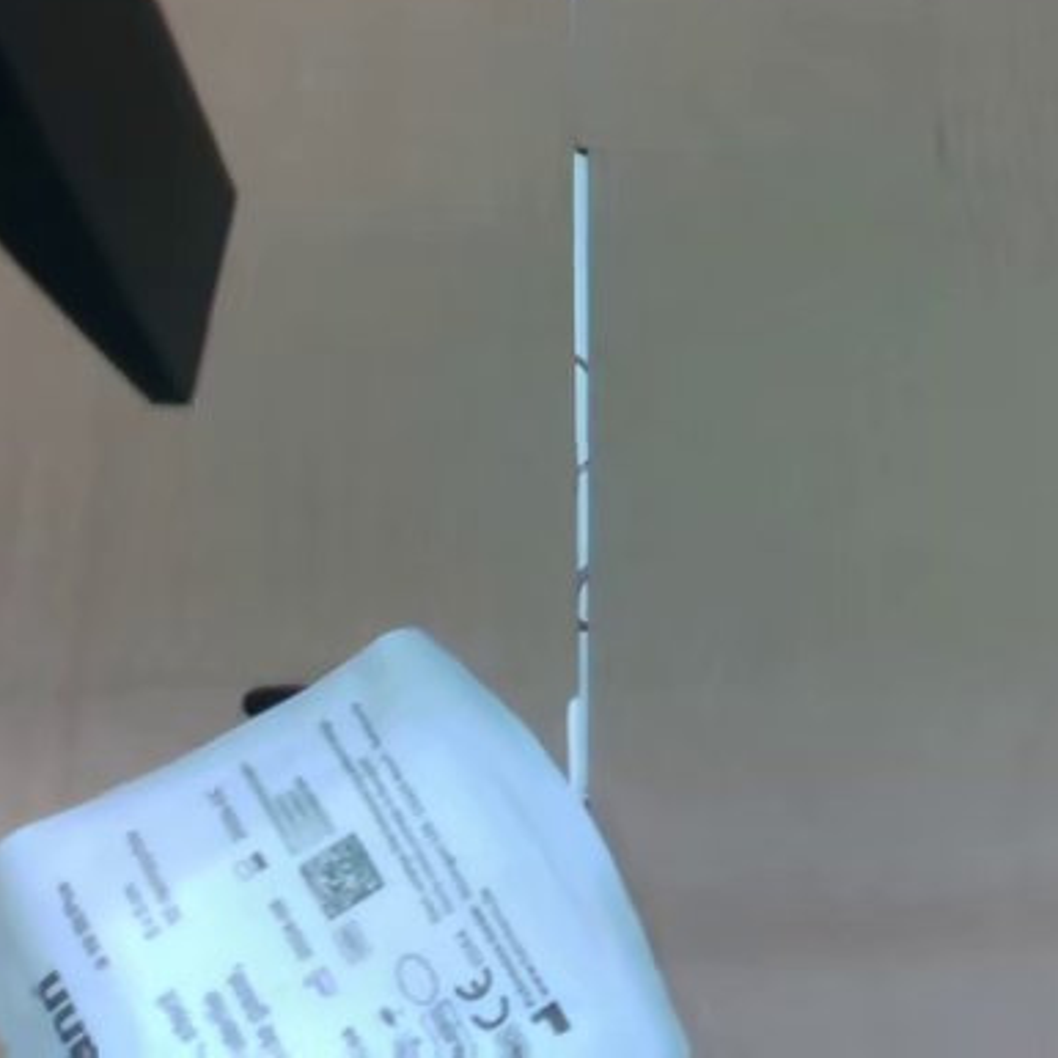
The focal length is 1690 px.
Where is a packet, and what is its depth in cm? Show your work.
Pixel: (331, 891)
Endpoints: (6, 843), (600, 843)
Span in the image = 600 - 6 = 594 px
True span ~ 7.6 cm
Distance = focal length * true span / span in the image = 1690 * 7.6 / 594 = 21.6 cm
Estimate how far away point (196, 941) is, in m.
0.218
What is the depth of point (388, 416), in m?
0.286
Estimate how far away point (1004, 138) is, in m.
0.340
